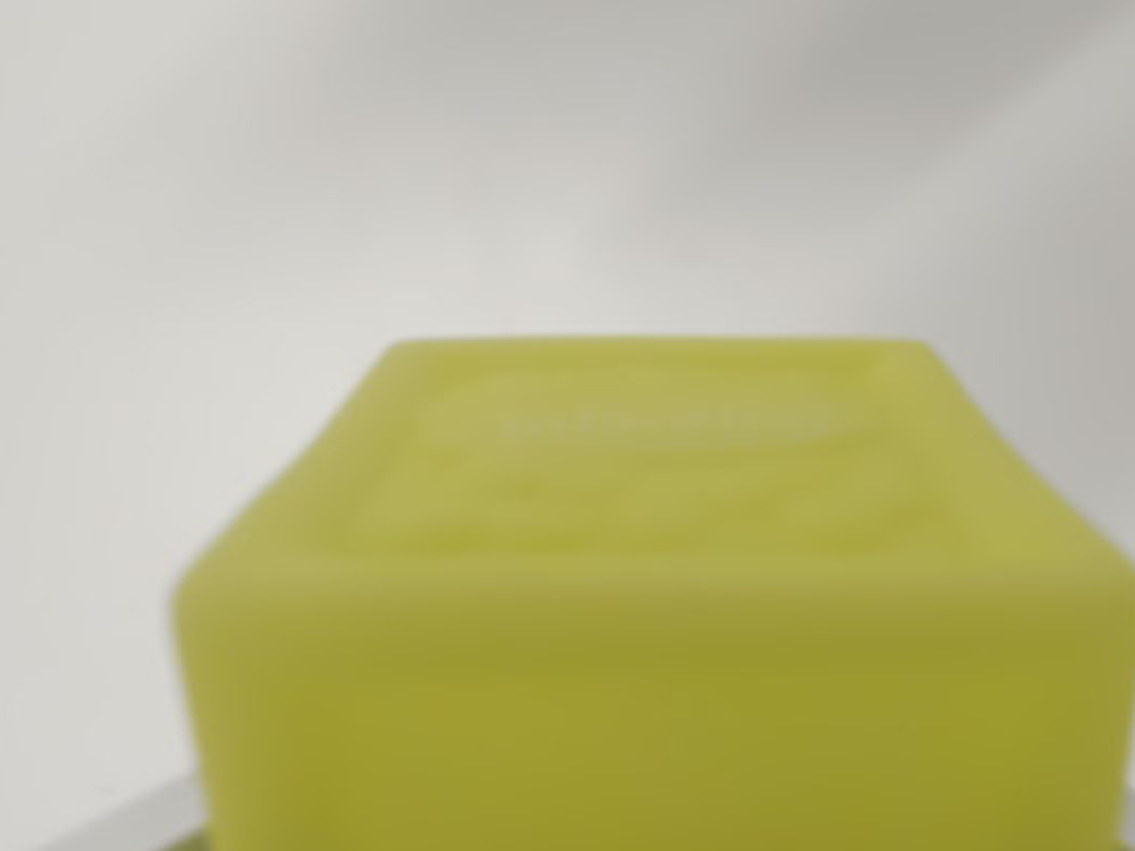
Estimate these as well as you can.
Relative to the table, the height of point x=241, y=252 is 0.000 metres.
